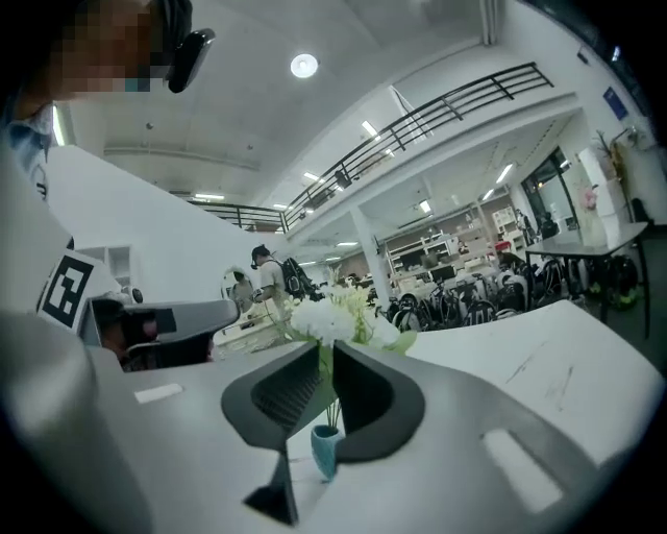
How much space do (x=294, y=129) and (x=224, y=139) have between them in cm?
207.6

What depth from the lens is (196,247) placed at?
155.9cm

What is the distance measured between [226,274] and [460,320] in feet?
9.38

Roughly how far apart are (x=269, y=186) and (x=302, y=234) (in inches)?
106.88

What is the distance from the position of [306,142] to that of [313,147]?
1.004 ft

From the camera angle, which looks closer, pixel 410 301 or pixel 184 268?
pixel 184 268

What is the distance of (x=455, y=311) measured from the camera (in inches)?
57.82

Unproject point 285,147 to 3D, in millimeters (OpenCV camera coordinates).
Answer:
(-1410, -3603, 4159)

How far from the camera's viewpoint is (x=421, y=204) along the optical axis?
3543 millimetres

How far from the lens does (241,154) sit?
404.8cm

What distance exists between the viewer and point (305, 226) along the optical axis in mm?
3980

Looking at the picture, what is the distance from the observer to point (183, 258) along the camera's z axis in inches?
55.80

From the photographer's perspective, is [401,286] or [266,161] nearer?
[401,286]

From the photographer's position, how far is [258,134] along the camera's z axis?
139.31 inches

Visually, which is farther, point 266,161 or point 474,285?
point 266,161

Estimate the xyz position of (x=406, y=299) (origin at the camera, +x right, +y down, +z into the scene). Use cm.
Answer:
(122.1, 58.6, 232.4)

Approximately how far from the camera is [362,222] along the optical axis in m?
2.98
